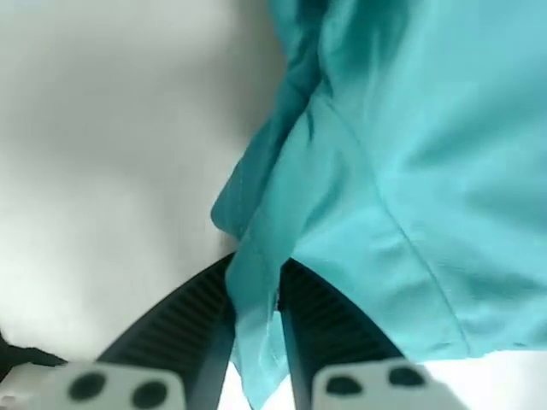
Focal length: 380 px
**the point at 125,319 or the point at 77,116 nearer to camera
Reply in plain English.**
The point at 77,116, I think.

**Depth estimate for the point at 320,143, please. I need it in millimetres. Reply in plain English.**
That's 134 millimeters.

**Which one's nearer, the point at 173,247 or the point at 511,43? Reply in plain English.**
Going with the point at 511,43.

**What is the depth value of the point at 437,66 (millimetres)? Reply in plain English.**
Depth: 130 millimeters.

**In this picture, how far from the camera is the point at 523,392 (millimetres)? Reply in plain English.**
It's roughly 196 millimeters from the lens.

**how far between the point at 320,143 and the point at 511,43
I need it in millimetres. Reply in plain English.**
Best guess: 71 millimeters.

